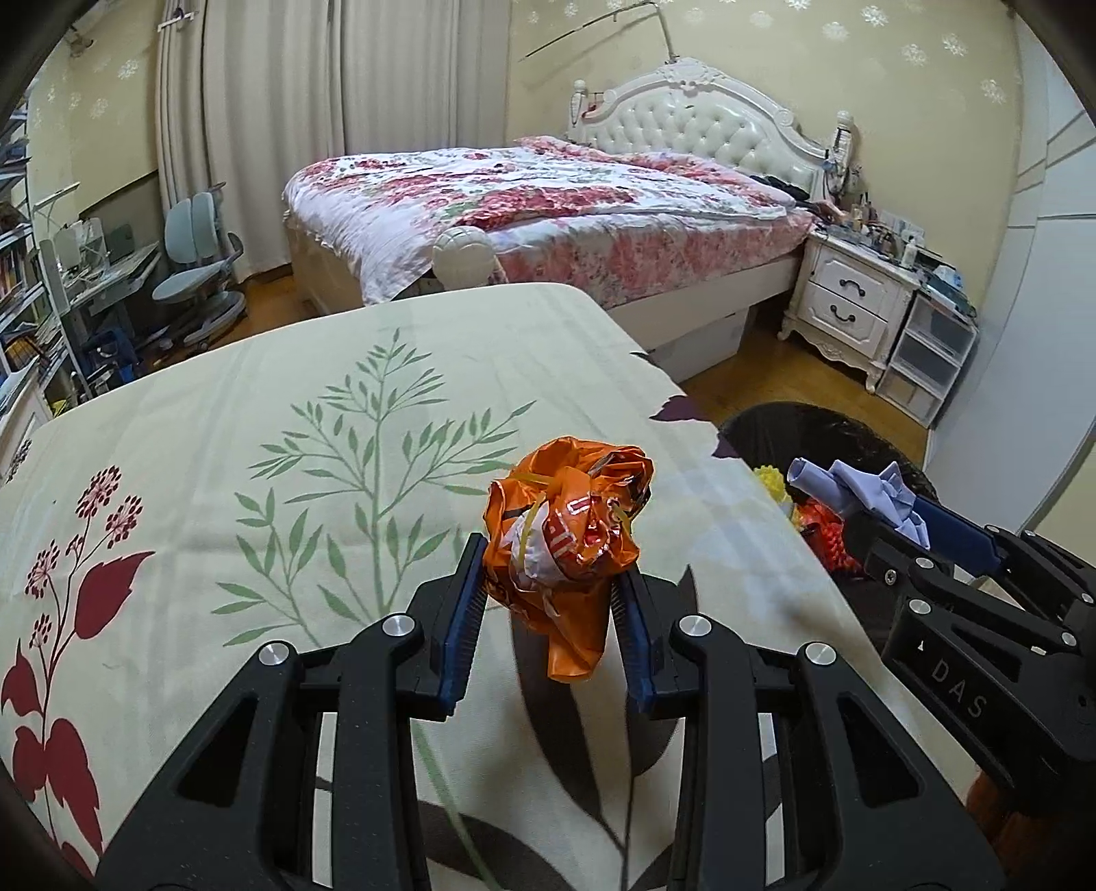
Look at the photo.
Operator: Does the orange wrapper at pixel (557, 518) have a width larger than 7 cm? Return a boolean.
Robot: false
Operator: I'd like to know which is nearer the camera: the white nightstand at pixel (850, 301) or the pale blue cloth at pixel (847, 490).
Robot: the pale blue cloth
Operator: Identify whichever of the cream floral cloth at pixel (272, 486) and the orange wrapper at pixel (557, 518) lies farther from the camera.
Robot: the cream floral cloth
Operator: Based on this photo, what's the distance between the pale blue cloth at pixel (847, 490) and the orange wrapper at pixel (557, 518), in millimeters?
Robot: 120 mm
